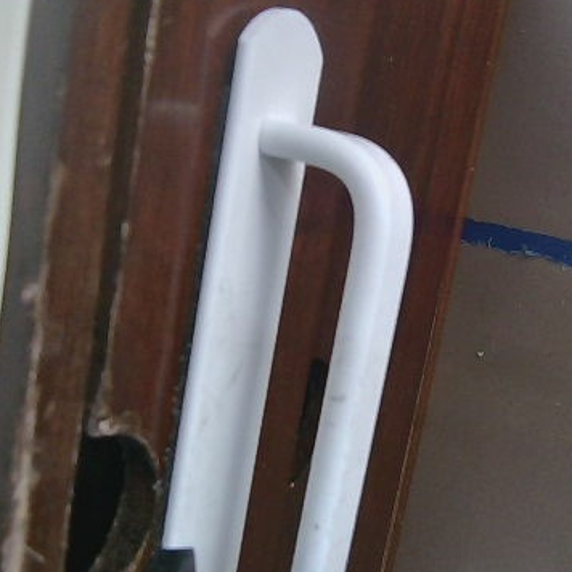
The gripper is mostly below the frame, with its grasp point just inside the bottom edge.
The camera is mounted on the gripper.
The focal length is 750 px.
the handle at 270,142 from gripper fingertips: 93 millimetres
